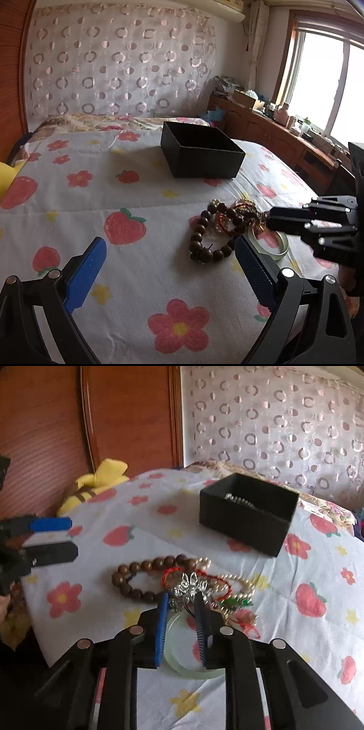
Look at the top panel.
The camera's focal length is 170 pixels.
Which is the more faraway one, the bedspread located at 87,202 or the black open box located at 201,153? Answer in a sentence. The farther one is the black open box.
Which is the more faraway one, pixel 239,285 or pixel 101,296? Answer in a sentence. The farther one is pixel 239,285.
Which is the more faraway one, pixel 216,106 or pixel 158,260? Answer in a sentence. The farther one is pixel 216,106.
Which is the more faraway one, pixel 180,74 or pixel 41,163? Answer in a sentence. The farther one is pixel 180,74.
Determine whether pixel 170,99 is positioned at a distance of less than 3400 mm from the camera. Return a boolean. True
